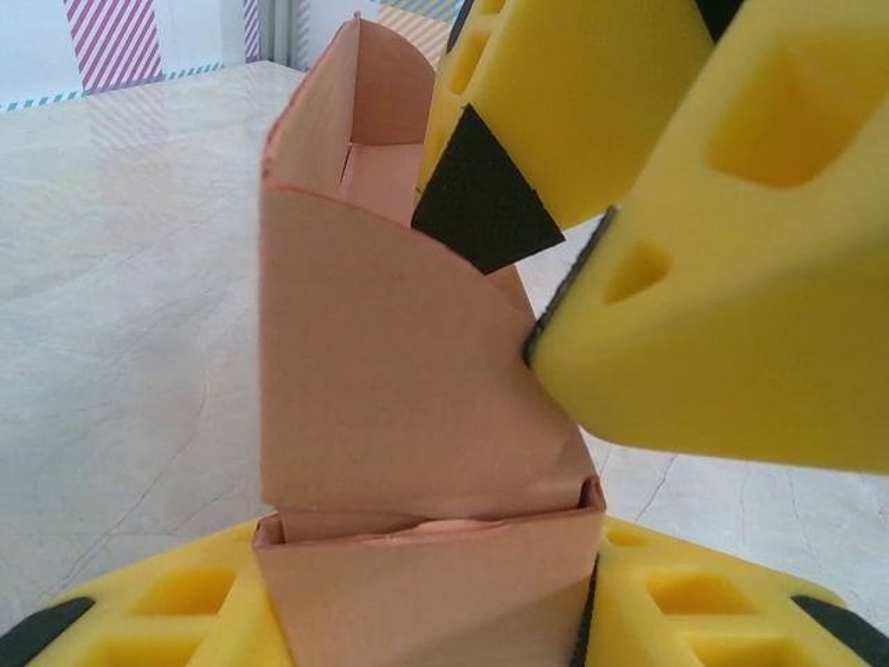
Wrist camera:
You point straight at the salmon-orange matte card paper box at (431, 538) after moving 0.1 cm left and 2.7 cm up.
